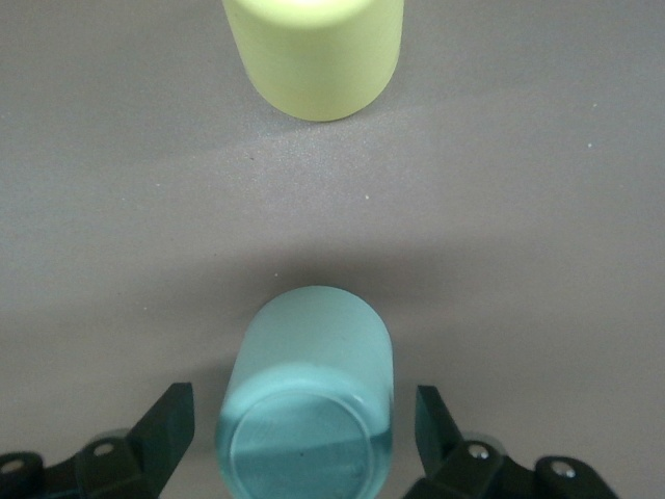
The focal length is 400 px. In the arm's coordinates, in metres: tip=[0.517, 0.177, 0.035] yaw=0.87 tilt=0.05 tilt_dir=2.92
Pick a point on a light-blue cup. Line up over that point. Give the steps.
Light-blue cup: pixel (306, 425)
Where the gripper would land: (308, 397)
Error right in the image ≈ 0.003 m
Error up in the image ≈ 0.010 m, after correcting for the viewing angle (in raw pixels, the point is below the landing spot)
Image right, in the arm's axes = (cos(yaw), sin(yaw)) = (cos(0.87), sin(0.87)) = (0.645, 0.764)
Image up, in the arm's axes = (-sin(yaw), cos(yaw)) = (-0.764, 0.645)
Move = error right * image right + error up * image up = 0.003 * (0.645, 0.764) + 0.010 * (-0.764, 0.645) = (-0.006, 0.009) m
Target = tip + move = (0.517, 0.177) + (-0.006, 0.009) = (0.511, 0.186) m
Distance to move = sqrt((-0.006)^2 + 0.009^2) = 0.011 m
Lined up before the move (within 0.02 m)? 0.011 < 0.02, so yes
